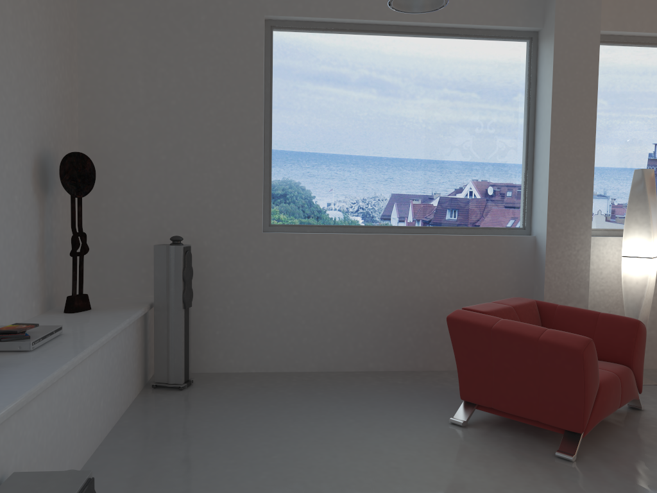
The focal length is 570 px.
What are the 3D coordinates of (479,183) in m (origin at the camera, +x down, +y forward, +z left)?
(-0.56, 5.09, -1.35)

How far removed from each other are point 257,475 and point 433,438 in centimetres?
116

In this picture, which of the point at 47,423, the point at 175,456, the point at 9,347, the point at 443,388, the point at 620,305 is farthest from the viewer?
the point at 620,305

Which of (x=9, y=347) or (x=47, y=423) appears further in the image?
(x=9, y=347)

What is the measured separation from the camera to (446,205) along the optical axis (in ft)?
16.6

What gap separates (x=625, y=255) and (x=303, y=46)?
3.23 m

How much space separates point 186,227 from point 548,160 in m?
3.10

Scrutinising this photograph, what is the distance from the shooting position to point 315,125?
4.93 meters

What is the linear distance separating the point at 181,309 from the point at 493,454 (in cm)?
244

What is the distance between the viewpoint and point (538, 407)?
11.3 feet

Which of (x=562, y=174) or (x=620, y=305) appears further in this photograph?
(x=620, y=305)

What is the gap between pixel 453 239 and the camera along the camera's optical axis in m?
4.97

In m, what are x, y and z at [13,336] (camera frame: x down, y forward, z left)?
(0.46, 2.93, 1.62)

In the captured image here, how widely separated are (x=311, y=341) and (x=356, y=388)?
63cm

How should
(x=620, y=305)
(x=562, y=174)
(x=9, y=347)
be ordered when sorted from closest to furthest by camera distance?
(x=9, y=347) < (x=562, y=174) < (x=620, y=305)

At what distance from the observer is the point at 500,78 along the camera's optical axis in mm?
5043

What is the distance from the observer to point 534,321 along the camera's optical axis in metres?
4.21

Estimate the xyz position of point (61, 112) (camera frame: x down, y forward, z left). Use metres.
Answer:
(-1.00, 4.27, 2.01)

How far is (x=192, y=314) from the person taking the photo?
15.8ft

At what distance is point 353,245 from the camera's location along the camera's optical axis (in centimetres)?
489

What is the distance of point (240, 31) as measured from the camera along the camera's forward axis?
15.4 feet

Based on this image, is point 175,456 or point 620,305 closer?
point 175,456

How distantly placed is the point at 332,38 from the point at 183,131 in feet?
4.93
